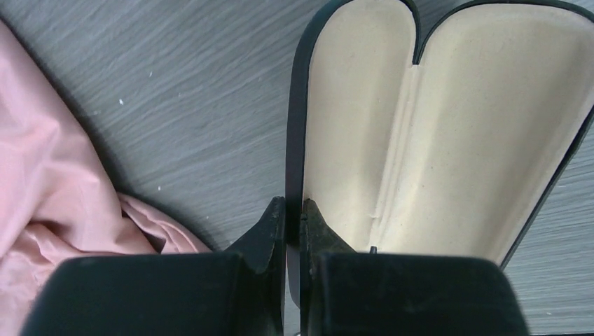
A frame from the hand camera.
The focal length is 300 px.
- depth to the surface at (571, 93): 5.1 inches
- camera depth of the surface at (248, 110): 7.6 inches
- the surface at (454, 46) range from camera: 5.3 inches
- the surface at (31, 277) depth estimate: 11.7 inches
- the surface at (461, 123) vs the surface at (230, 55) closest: the surface at (461, 123)
